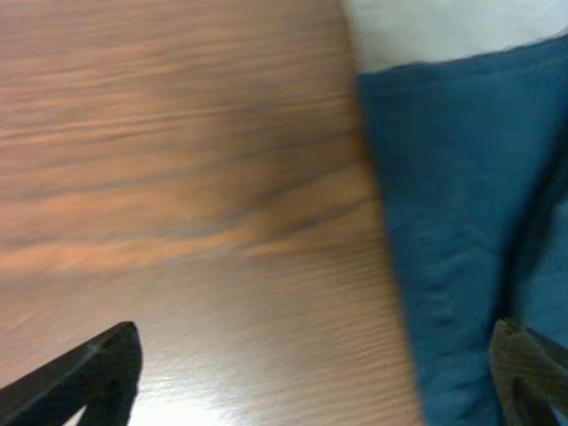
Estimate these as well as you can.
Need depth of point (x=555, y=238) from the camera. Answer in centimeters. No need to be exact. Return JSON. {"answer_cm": 19}
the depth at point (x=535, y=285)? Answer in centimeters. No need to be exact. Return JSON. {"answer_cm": 18}
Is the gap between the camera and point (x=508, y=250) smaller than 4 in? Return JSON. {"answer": false}
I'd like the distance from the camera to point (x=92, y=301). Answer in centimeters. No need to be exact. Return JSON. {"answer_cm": 21}
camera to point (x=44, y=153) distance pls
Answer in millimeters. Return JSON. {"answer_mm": 223}
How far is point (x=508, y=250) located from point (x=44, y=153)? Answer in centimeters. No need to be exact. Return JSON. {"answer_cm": 27}
